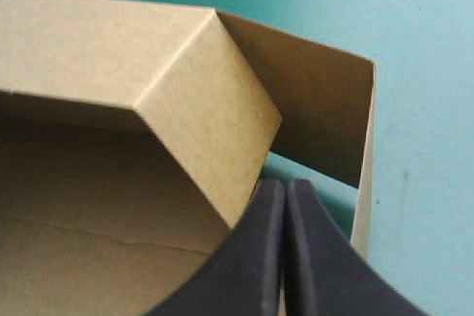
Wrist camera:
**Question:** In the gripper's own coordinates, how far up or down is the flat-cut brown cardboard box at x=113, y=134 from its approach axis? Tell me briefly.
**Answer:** It's 13.5 cm down.

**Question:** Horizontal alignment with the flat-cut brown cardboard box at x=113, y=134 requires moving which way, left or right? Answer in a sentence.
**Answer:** With the gripper as reference, the flat-cut brown cardboard box at x=113, y=134 sits to the left.

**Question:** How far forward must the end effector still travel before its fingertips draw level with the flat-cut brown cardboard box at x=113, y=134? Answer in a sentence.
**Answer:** Projected onto the approach axis, the distance from the fingertips to the flat-cut brown cardboard box at x=113, y=134 comes to 31.9 cm.

